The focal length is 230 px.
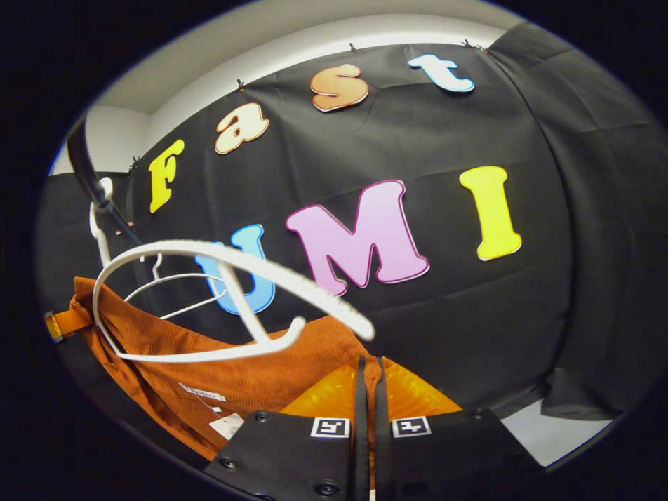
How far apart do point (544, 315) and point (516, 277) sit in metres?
0.243

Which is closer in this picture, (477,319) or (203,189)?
(477,319)

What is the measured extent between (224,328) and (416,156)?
0.939m

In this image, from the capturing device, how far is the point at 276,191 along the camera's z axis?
661 millimetres

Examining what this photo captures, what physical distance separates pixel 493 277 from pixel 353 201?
0.487 metres

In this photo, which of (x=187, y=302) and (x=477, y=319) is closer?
(x=477, y=319)

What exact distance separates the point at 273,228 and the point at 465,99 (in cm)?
82.3

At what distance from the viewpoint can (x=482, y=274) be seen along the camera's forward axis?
21.44 inches

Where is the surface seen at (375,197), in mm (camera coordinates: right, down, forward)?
(111, -166, 594)

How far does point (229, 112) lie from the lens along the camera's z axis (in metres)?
0.704

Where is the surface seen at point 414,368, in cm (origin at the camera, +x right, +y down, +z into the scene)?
(24.8, 43.9, 60.8)

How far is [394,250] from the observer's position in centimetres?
59.2

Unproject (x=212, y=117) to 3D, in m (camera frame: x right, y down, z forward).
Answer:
(-0.574, -0.662, 0.723)

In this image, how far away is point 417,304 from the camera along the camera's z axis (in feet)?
1.941

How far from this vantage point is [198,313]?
2.540 feet

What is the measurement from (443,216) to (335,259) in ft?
1.095

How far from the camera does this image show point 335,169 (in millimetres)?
617

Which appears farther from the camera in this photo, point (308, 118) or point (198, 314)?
point (198, 314)

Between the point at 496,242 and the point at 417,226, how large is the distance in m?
0.251

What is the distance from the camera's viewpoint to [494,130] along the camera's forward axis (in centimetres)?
49.4

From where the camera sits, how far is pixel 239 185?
69.2 centimetres
